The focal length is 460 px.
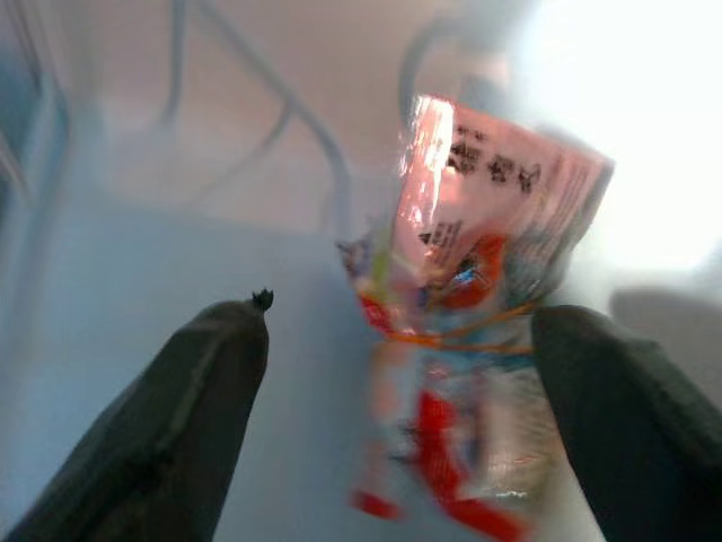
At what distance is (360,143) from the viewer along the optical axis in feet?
0.748

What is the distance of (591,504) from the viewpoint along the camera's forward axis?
7.9 cm

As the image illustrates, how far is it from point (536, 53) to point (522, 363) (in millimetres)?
110

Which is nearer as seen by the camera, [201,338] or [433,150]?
[201,338]

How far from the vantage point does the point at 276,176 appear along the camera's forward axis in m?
0.219

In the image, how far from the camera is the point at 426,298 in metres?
0.130

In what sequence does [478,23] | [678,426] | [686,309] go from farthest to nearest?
[478,23] → [686,309] → [678,426]

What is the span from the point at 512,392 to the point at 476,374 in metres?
0.011

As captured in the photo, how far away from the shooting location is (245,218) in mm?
208

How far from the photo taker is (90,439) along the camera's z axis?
0.198ft

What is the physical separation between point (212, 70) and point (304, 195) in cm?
6.6

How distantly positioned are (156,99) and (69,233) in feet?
0.223

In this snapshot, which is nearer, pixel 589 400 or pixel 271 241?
pixel 589 400

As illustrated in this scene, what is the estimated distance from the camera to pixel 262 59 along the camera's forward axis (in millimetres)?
190

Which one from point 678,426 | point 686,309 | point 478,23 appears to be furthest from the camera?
point 478,23

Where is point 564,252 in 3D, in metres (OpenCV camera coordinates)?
(0.057, -0.006, 0.129)

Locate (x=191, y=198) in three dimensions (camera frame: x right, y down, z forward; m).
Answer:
(-0.076, -0.033, 0.202)

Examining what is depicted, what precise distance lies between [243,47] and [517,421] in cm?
16.9

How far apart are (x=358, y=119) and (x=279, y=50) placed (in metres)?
0.050

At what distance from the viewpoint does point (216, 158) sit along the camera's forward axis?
21.1 cm

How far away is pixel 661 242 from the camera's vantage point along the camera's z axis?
11.5 centimetres

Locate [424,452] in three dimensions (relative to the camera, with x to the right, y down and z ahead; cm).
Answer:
(1.7, 5.0, 12.7)

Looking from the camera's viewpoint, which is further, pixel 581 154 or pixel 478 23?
pixel 478 23
